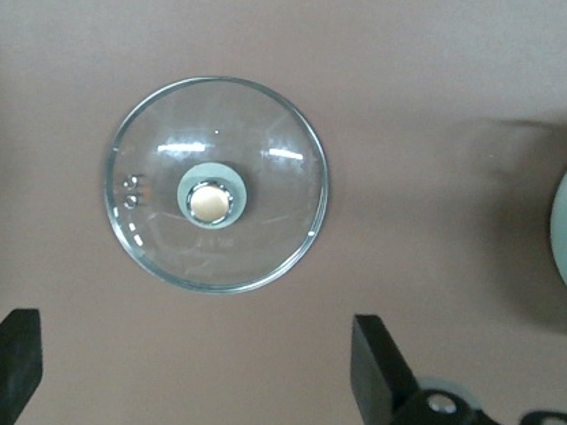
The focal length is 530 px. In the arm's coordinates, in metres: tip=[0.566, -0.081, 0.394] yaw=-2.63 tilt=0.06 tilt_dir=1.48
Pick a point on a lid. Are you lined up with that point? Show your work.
Lid: at (218, 177)
Going straight down, the gripper lands at: (234, 149)
Offset right in the image ~ -0.015 m
Offset up in the image ~ -0.023 m
Image right, in the arm's axes = (cos(yaw), sin(yaw)) = (cos(-2.63), sin(-2.63)) = (-0.872, -0.490)
Image up, in the arm's axes = (-sin(yaw), cos(yaw)) = (0.490, -0.872)
Move = offset right * image right + offset up * image up = -0.015 * (-0.872, -0.490) + (-0.023) * (0.490, -0.872) = (0.002, 0.027) m
New position = tip + move = (0.566, -0.081) + (0.002, 0.027) = (0.568, -0.054) m
Distance to move = sqrt(0.002**2 + 0.027**2) = 0.027 m
Lined up (within 0.02 m)? 0.027 >= 0.02, so no
